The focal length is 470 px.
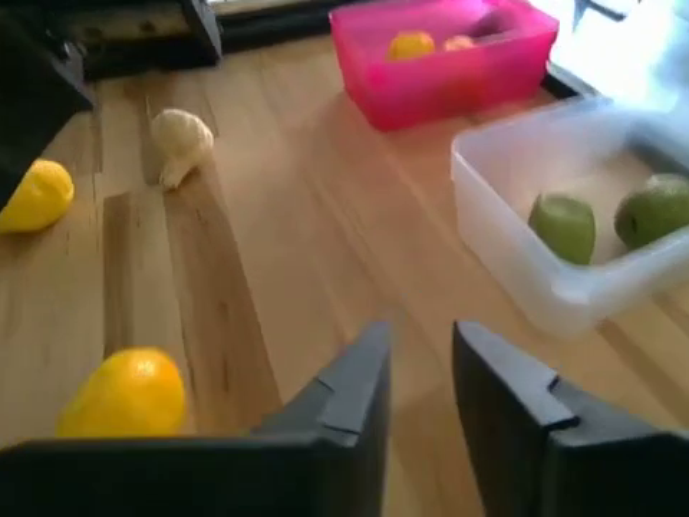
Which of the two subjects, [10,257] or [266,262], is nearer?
[266,262]

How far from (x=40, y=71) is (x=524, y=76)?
0.37 meters

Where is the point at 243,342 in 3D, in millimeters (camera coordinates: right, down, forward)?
(-58, 49, 276)

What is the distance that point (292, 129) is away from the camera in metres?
0.43

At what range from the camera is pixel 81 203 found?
379 mm

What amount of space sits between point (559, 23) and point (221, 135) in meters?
0.31

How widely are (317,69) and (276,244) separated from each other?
0.26 m

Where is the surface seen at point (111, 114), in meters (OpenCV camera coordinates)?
(-0.226, -0.141, 0.474)

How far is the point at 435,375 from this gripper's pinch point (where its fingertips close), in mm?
150

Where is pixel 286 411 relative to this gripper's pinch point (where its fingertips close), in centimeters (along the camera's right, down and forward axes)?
(-2.8, 0.2, -4.3)

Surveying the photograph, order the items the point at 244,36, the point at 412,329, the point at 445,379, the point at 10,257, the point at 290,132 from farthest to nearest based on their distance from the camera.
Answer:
the point at 244,36
the point at 290,132
the point at 10,257
the point at 412,329
the point at 445,379

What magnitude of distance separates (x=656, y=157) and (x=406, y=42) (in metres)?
0.24

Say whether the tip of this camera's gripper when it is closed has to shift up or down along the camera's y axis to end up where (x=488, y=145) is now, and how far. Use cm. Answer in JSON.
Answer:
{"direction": "up", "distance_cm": 9.0}

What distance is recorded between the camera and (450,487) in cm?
21.0

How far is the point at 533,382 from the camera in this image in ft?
0.23

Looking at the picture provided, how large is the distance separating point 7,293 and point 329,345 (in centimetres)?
21.6

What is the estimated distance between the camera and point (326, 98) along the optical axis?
463mm

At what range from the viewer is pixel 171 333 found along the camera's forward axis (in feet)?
0.93

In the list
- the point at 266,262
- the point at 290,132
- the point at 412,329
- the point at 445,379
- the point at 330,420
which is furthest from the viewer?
the point at 290,132

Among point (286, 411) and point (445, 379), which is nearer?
point (286, 411)

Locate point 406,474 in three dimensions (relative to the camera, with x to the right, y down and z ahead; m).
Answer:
(0.029, 0.101, 0.216)

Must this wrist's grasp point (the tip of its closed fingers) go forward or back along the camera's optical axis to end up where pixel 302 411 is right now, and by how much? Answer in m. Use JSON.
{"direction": "back", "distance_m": 0.044}

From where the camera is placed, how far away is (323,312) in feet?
0.93

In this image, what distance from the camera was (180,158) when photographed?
378 mm

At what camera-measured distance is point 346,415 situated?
0.06 metres

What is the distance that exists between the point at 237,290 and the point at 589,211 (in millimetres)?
222

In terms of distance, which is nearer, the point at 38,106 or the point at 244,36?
the point at 38,106
